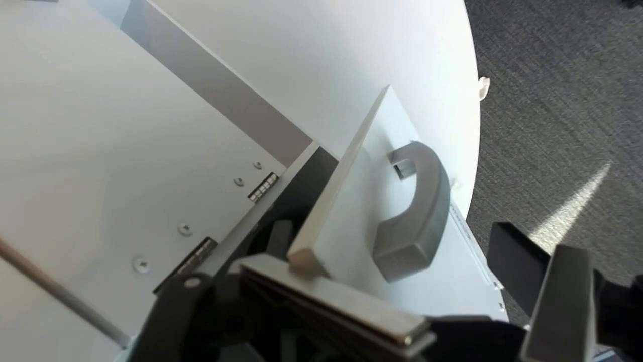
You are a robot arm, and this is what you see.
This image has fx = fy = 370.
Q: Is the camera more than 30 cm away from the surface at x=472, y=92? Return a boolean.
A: True
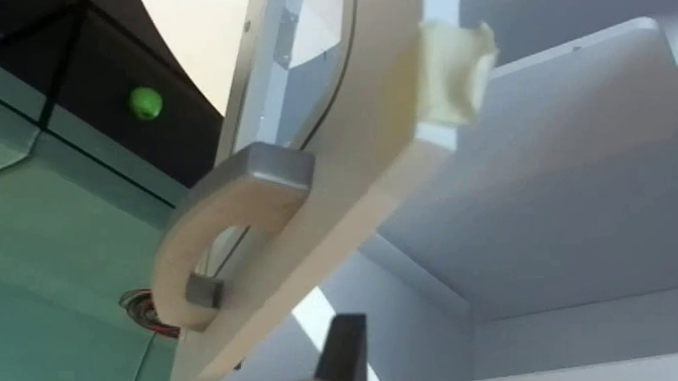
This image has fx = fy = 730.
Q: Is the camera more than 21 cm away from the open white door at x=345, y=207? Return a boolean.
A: False
